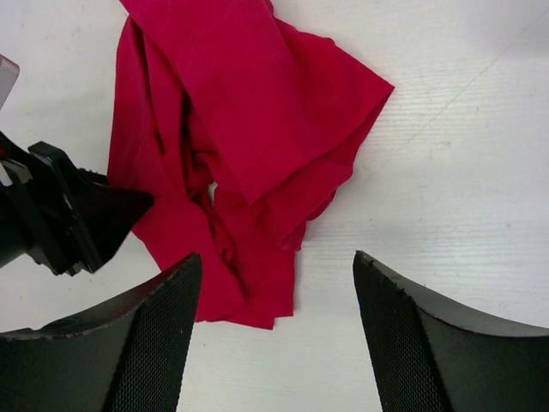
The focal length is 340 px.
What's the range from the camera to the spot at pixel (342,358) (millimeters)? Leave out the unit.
309
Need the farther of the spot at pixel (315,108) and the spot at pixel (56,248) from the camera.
spot at pixel (315,108)
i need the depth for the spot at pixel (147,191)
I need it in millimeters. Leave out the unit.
293
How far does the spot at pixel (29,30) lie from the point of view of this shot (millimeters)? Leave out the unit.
356
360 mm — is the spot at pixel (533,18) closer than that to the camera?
Yes
